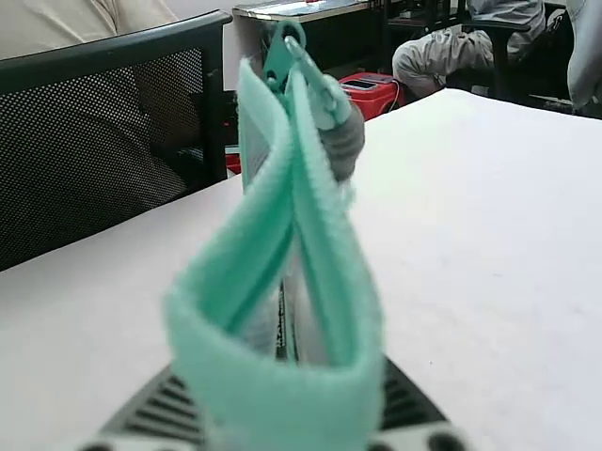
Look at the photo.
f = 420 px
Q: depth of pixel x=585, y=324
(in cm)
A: 30.7 cm
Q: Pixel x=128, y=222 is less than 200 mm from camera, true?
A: no
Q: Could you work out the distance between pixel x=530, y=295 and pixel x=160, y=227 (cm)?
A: 34.5 cm
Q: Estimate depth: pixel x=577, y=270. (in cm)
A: 35.6 cm
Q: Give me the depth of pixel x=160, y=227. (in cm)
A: 43.7 cm
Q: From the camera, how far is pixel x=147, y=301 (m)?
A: 0.348 m
